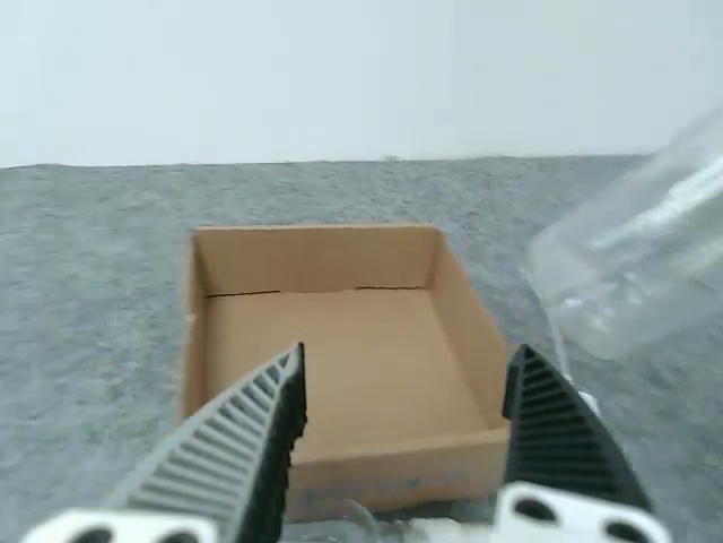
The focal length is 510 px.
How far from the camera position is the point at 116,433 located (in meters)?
0.255

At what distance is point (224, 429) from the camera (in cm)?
9.5

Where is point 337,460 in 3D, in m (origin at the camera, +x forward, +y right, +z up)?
(0.200, -0.009, -0.073)

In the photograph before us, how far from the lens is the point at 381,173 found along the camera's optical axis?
0.494 meters

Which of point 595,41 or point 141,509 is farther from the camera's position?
point 595,41

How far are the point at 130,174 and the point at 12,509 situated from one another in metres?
0.291

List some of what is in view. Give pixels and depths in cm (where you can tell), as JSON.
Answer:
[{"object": "held bottle", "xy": [644, 260]}, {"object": "box", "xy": [338, 339], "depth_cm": 31.9}]

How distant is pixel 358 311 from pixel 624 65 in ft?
1.339

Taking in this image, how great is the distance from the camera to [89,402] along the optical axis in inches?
10.49

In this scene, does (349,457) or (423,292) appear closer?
(349,457)

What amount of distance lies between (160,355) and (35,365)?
0.211 ft

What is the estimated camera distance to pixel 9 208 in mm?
381

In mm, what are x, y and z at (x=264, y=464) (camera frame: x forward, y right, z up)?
(88, -17, -33)

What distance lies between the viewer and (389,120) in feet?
1.616

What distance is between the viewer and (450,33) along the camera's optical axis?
45.4 cm

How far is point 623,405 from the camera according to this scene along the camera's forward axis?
1.017ft

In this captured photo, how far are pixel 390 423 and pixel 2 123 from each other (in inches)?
14.95

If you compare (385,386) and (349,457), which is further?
(385,386)
